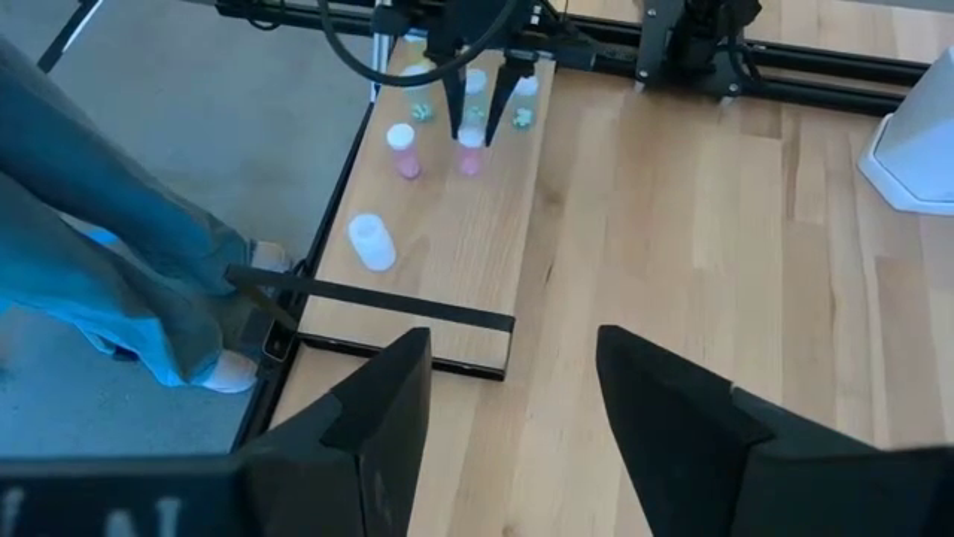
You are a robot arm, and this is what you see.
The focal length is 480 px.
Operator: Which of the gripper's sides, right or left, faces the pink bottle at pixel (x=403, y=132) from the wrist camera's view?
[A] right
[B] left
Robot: B
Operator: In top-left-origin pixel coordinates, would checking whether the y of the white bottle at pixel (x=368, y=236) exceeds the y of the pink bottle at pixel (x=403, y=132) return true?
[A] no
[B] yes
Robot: B
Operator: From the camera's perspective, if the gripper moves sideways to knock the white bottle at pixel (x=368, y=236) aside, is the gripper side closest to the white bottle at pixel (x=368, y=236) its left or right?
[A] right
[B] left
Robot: B
